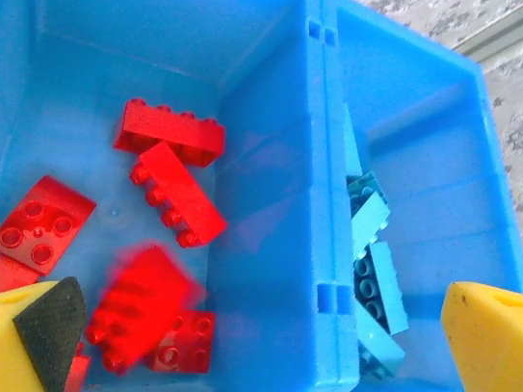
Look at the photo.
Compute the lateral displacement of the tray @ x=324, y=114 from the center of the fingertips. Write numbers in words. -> Three centimetres right
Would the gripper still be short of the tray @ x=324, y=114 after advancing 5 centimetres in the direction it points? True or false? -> True
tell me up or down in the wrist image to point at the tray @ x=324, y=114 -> Up
